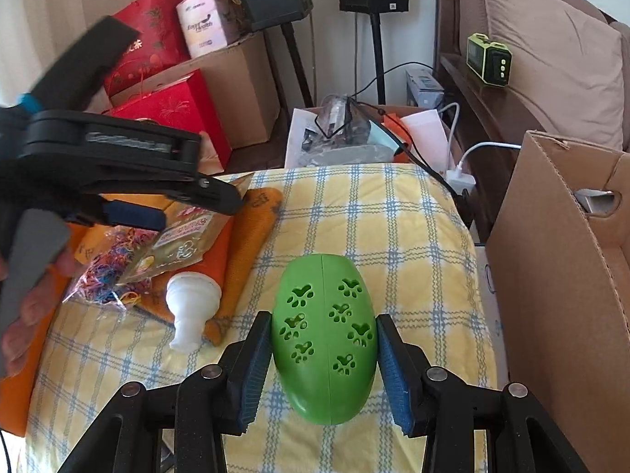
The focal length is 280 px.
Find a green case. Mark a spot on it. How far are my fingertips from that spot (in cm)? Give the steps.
Where the fingertips would meet: at (325, 323), depth ≈ 12.9 cm
Green case: at (324, 323), depth ≈ 10.5 cm
Ahead = object depth - fingertip depth = 10.5 - 12.9 = -2.4 cm
Right of the fingertips ≈ -0.1 cm
Down from the fingertips ≈ -0.7 cm
Total distance = √(ahead² + right² + down²) = √((-2.4)² + (-0.1)² + (-0.7)²) = 2.5 cm
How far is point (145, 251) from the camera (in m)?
0.170
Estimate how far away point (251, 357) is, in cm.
8.6
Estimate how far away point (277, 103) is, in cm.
77.2
